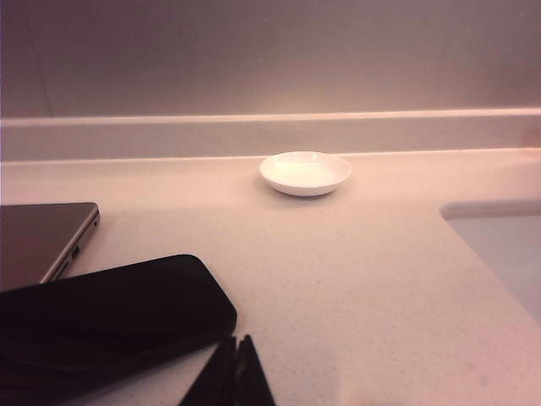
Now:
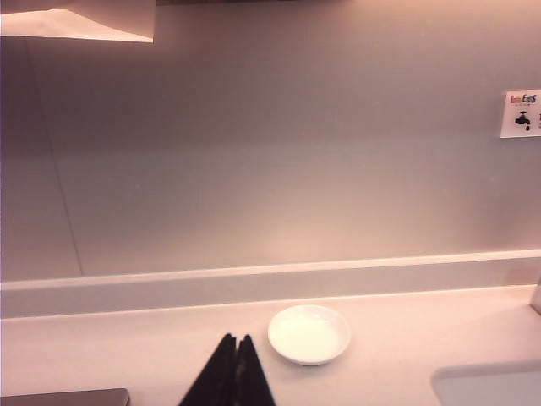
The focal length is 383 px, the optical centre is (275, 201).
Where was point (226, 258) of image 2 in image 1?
[214, 103]
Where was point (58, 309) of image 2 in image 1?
[27, 153]
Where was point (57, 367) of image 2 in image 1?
[23, 196]
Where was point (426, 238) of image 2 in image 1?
[438, 87]
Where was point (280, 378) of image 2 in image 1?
[272, 207]
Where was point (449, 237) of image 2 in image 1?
[464, 87]
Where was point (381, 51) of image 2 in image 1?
out of view
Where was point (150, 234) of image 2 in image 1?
[127, 67]
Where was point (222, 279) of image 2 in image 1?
[210, 126]
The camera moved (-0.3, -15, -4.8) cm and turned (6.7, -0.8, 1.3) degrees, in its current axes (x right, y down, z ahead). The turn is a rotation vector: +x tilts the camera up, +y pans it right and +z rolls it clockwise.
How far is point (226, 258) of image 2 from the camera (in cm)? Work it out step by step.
Same point in image 1: (214, 103)
Lens distortion: small
With the camera's turn undone = (214, 103) rotated by (-6.7, 0.8, -1.3) degrees = (219, 151)
Shift in y = 151 − 258 = -107 px
Pixels from centre = 151 − 201 = -50 px
Depth = (focal length × move down − pixels from centre × move ahead) ÷ shift = (383 × (-15) − (-50) × (-4.8)) ÷ (-107) = (-5745 − 240) ÷ (-107) = -5985 ÷ (-107) = 55.9 cm
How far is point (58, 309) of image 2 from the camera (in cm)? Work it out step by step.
Same point in image 1: (27, 153)
Lens distortion: small
With the camera's turn undone = (27, 153) rotated by (-6.7, 0.8, -1.3) degrees = (36, 204)
Shift in y = 204 − 309 = -105 px
Pixels from centre = 204 − 201 = 3 px
Depth = (focal length × move down − pixels from centre × move ahead) ÷ shift = (383 × (-15) − 3 × (-4.8)) ÷ (-105) = (-5745 − (-14.4)) ÷ (-105) = -5730.6 ÷ (-105) = 54.6 cm
